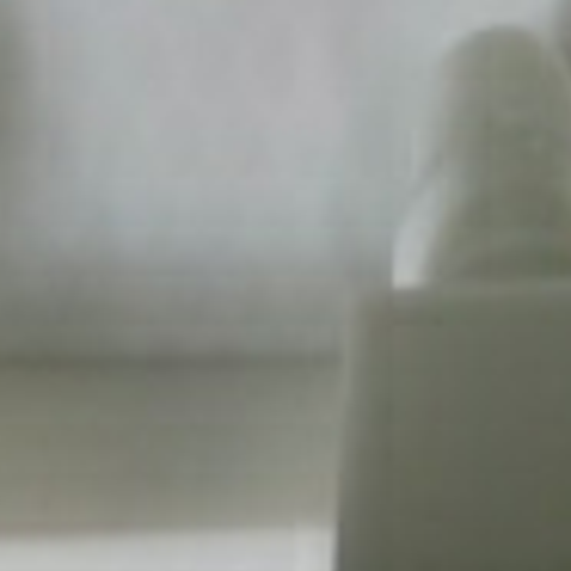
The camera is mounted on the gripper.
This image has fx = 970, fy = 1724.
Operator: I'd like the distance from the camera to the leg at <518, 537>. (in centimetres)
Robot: 7.2 centimetres
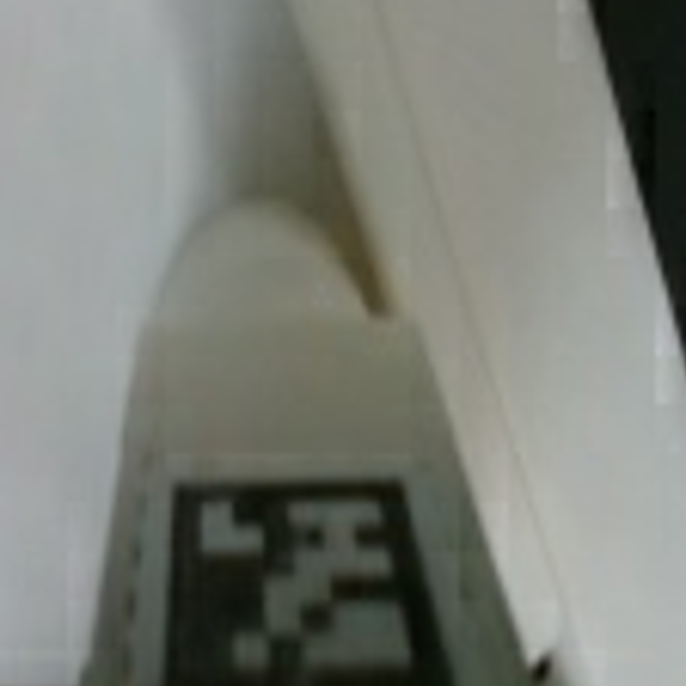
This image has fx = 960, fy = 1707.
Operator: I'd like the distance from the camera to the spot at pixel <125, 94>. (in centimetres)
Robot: 12.7 centimetres
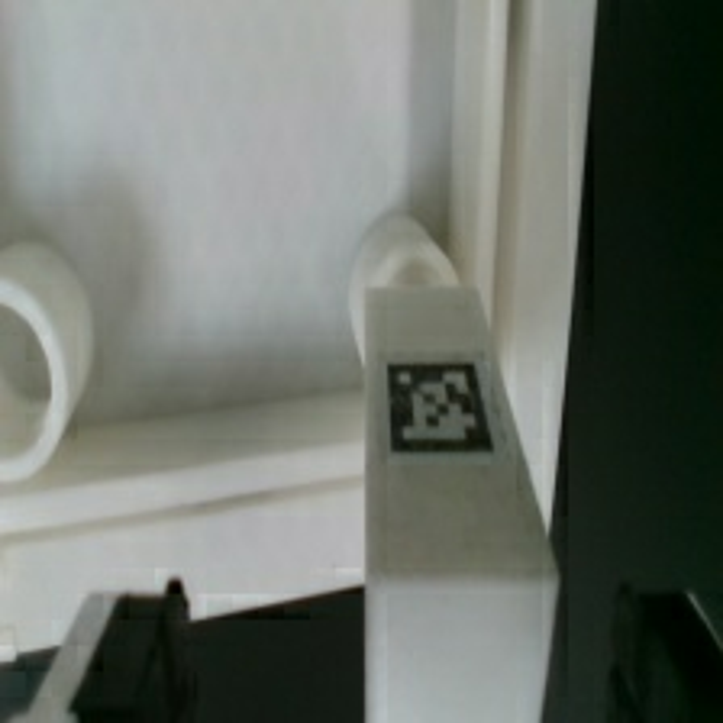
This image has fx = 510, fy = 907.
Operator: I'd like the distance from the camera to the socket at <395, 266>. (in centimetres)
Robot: 15.0 centimetres
